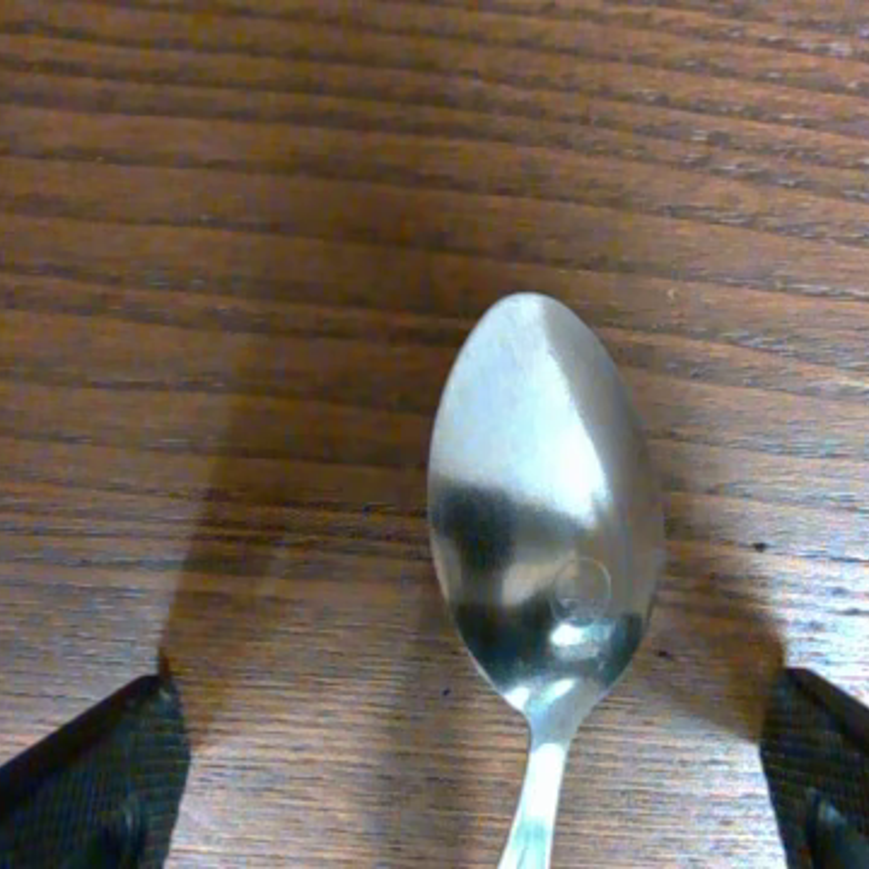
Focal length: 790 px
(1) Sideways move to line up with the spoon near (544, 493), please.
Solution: Right: 0.3 inches.
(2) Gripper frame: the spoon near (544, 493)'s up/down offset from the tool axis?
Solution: Up: 1.3 inches.
